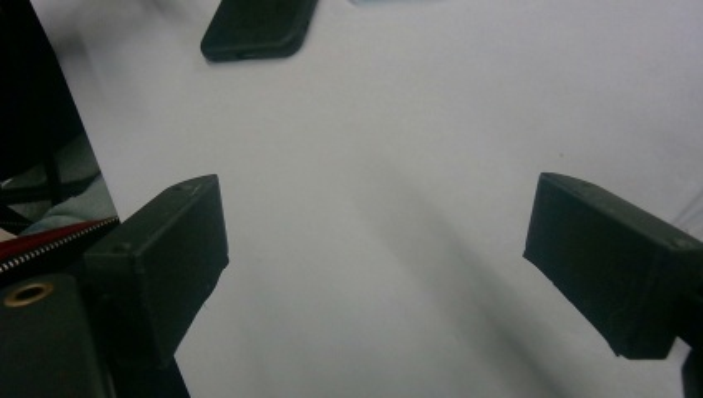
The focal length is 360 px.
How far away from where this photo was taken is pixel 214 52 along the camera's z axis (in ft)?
0.79

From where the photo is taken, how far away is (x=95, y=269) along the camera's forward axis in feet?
0.21

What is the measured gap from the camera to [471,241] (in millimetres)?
147

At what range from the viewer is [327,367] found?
0.14 meters

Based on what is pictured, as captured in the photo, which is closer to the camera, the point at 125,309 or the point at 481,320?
the point at 125,309

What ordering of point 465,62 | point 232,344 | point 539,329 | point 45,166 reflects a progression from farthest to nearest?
1. point 45,166
2. point 465,62
3. point 232,344
4. point 539,329

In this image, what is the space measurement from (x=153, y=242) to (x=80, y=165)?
4.612 ft

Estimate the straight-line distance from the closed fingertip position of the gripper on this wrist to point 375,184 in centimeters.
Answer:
6.1

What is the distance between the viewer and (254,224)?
0.18 metres

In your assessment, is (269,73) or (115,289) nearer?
(115,289)

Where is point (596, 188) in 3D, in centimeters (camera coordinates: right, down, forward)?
(5.8, -0.2, 8.5)

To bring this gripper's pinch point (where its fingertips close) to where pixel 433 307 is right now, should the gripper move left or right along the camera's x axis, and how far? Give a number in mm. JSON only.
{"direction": "right", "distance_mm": 24}

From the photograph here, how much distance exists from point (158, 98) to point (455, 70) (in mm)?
202

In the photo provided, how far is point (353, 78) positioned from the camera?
20.6 centimetres

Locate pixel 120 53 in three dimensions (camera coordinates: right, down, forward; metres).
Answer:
(-0.192, -0.121, 0.298)

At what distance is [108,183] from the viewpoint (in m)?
0.23

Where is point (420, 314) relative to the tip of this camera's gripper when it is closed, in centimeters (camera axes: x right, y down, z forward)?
(1.8, 3.9, 2.9)

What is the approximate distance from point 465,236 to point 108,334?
12.4 centimetres

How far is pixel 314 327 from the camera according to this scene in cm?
15.2

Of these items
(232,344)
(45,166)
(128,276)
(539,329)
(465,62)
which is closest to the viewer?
(128,276)

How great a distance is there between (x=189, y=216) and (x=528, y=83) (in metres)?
0.16

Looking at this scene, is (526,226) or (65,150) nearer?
(526,226)

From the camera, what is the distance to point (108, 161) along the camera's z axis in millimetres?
241

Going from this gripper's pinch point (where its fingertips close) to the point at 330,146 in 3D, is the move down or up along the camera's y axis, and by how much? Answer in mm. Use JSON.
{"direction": "up", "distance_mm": 34}

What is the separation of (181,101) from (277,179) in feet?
0.36

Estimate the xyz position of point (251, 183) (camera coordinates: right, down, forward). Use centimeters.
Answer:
(-5.4, -0.8, 19.6)

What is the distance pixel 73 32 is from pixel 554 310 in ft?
1.47
